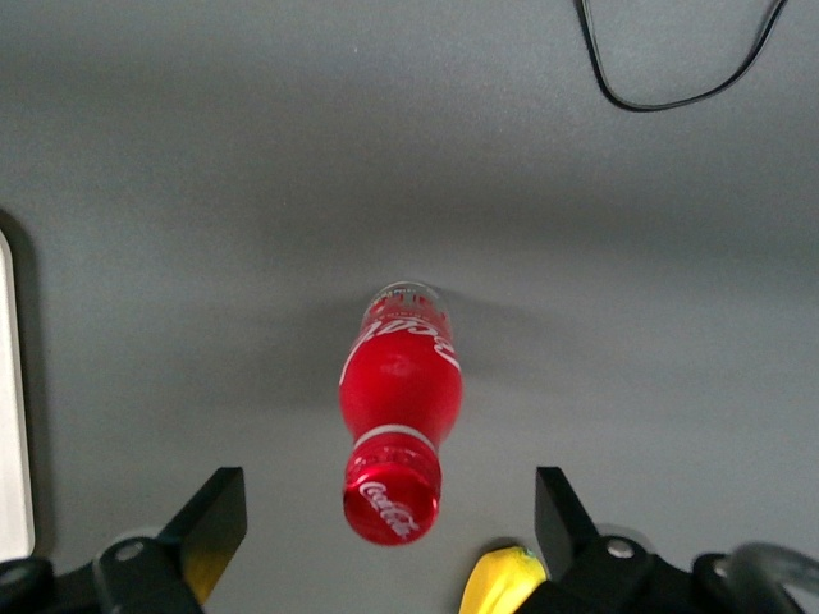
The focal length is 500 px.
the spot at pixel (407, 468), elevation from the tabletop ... 17.7 cm
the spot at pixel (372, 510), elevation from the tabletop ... 18.0 cm
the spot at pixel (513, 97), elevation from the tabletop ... 0.0 cm
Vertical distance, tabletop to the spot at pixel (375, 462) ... 17.5 cm
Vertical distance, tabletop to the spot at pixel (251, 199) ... 0.0 cm
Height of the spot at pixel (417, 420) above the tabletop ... 14.7 cm
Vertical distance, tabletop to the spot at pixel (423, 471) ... 17.6 cm
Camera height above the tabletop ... 29.7 cm
